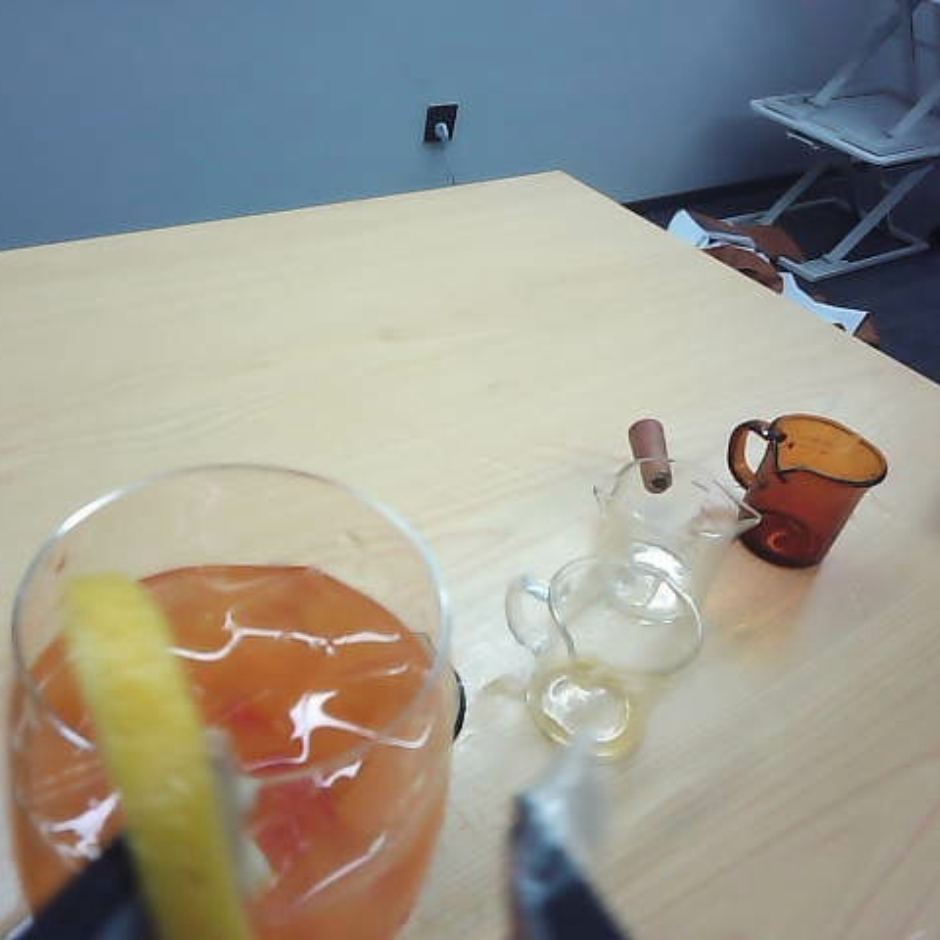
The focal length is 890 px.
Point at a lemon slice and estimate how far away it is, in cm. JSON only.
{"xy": [185, 817], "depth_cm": 8.1}
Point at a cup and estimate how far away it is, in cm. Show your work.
Pixel: (807, 484)
Endpoints: (742, 541), (831, 422)
Span in pixels = √((831 − 742)² + (541 − 422)²) = 149 px
Physical span ≈ 7.6 cm
Distance = focal length × physical span ÷ span in pixels = 890 × 7.6 ÷ 149 = 45.4 cm
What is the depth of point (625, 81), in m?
2.487
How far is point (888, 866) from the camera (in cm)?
34.1
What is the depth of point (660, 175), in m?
2.870
